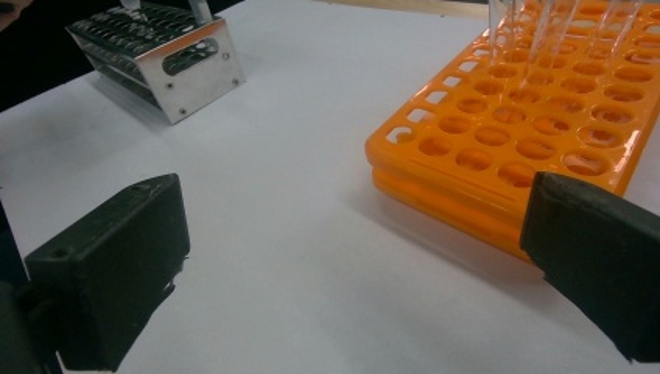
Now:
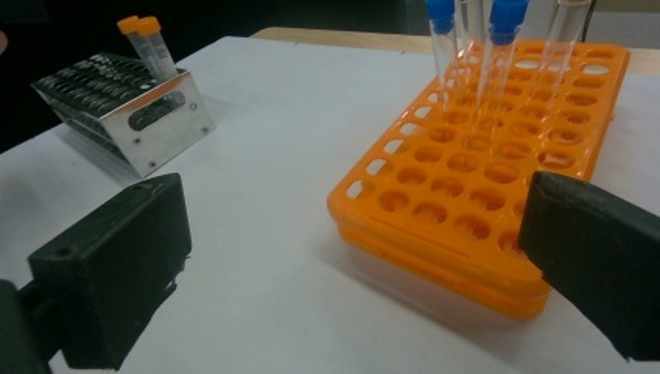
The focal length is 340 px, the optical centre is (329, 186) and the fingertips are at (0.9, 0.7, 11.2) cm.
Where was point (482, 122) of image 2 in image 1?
[532, 77]
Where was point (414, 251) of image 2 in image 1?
[455, 195]
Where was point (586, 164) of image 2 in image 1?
[645, 121]
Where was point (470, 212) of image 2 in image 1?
[517, 161]
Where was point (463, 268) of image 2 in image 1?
[506, 213]
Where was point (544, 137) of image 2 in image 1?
[599, 94]
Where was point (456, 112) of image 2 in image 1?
[505, 67]
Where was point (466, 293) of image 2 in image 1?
[503, 244]
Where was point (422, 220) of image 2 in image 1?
[466, 165]
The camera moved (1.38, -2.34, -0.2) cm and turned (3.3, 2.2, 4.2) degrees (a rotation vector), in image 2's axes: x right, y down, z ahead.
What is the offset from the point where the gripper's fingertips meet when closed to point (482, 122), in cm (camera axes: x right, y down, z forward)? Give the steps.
Same point in image 1: (532, 77)
Lens distortion: small
Corrected for the turn = (532, 77) rotated by (-3.3, -2.2, -4.2) degrees = (504, 87)
Parallax in y = 87 - 122 = -35 px
Pixels from centre = 87 - 186 = -99 px
Depth = (focal length * move down - pixels from centre * move ahead) / parallax = (340 * (-2.34) - (-99) * (-0.2)) / (-35) = (-795.6 - 19.8) / (-35) = -815.4 / (-35) = 23.3 cm
Right of the camera = (x - centre x) * depth / focal length = (482 - 329) * 23.3 / 340 = 10.5 cm
Down from the camera = (y - centre y) * depth / focal length = (122 - 186) * 23.3 / 340 = -4.4 cm
Offset = (right, down, depth) - fingertips = (10.5, -4.4, 23.3) - (0.9, 0.7, 11.2) = (9.6, -5.1, 12.1) cm
Between the fingers? no
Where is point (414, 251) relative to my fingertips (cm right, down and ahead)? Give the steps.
Same point in image 1: (455, 195)
Lens distortion: small
Corrected for the turn = (455, 195) rotated by (-3.3, -2.2, -4.2) degrees = (442, 206)
Parallax in y = 206 - 251 = -45 px
Pixels from centre = 206 - 186 = 20 px
Depth = (focal length * move down - pixels from centre * move ahead) / parallax = (340 * (-2.34) - 20 * (-0.2)) / (-45) = (-795.6 - (-4)) / (-45) = -791.6 / (-45) = 17.6 cm
Right of the camera = (x - centre x) * depth / focal length = (414 - 329) * 17.6 / 340 = 4.4 cm
Down from the camera = (y - centre y) * depth / focal length = (251 - 186) * 17.6 / 340 = 3.4 cm
Offset = (right, down, depth) - fingertips = (4.4, 3.4, 17.6) - (0.9, 0.7, 11.2) = (3.5, 2.7, 6.4) cm
Between the fingers? no
